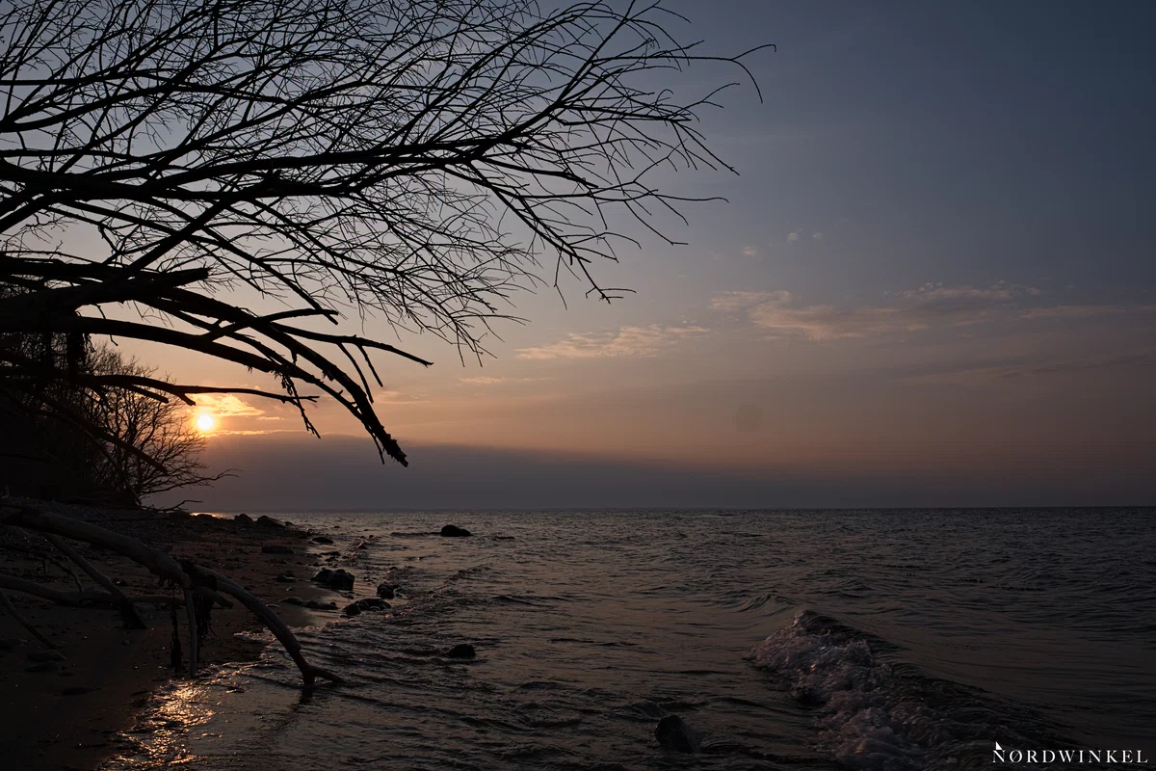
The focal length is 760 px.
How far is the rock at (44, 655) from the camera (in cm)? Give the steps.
Edge pixels: (28, 657), (65, 656)
Real size ~ 31.6 cm
Size in pixels = sqrt((65 - 28)**2 + (657 - 656)**2) = 37 px
Distance from the camera = focal length * real size / size in pixels = 760 * 31.6 / 37 = 649.1 cm
